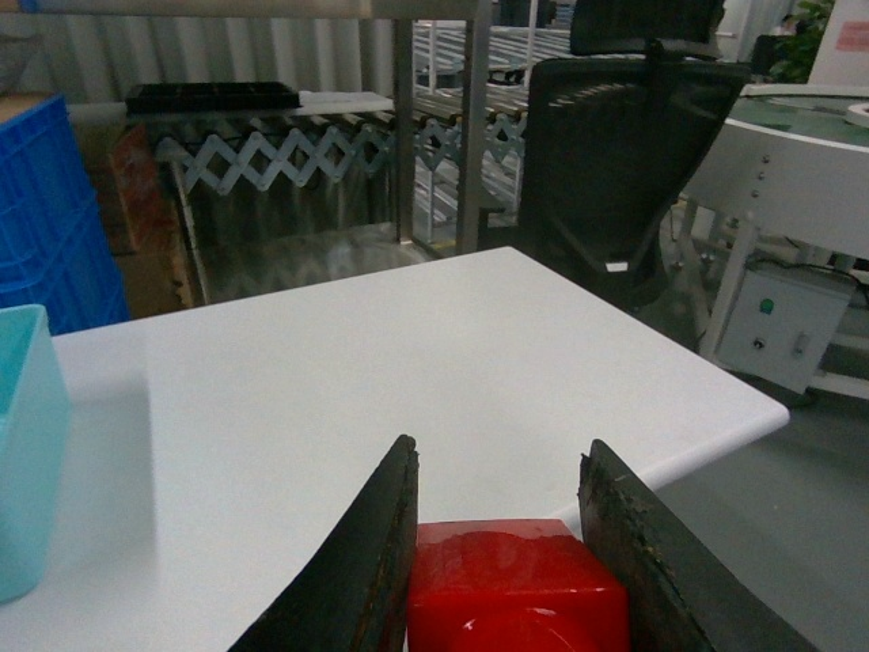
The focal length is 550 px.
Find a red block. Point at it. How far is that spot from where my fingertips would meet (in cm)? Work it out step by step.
Where the fingertips would meet: pixel (489, 462), depth ≈ 10.1 cm
Red block: pixel (516, 591), depth ≈ 7.6 cm
Forward = object depth - fingertip depth = 7.6 - 10.1 = -2.5 cm
Right of the fingertips ≈ 0.2 cm
Down from the fingertips ≈ 1.2 cm
Total distance = √(forward² + right² + down²) = √((-2.5)² + 0.2² + 1.2²) = 2.8 cm
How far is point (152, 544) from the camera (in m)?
0.392
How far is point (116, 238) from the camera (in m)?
1.066
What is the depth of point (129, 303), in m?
1.116
